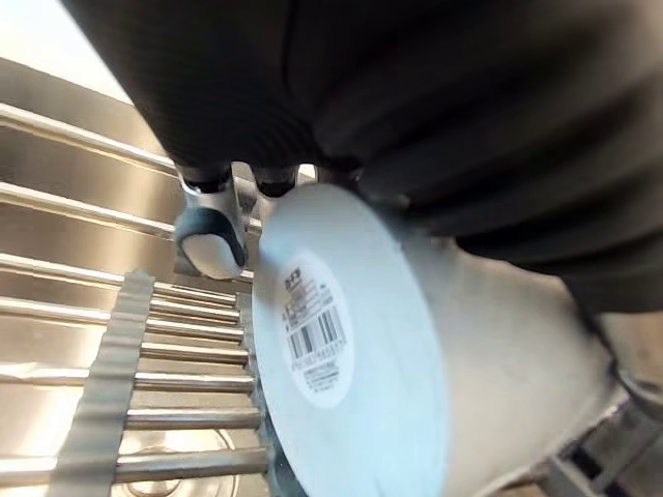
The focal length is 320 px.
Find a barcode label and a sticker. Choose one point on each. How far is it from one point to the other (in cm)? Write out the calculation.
Barcode label: at (323, 330), depth ≈ 10.0 cm
Sticker: at (312, 305), depth ≈ 10.5 cm
Difference in the image plane ≈ 0.8 cm
Depth difference = 10.5 - 10.0 = 0.5 cm
Distance = √(difference in the image plane² + depth difference²) = √(0.8² + 0.5²) = 0.9 cm
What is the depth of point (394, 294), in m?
0.07
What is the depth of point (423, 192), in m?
0.06
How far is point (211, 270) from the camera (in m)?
0.12
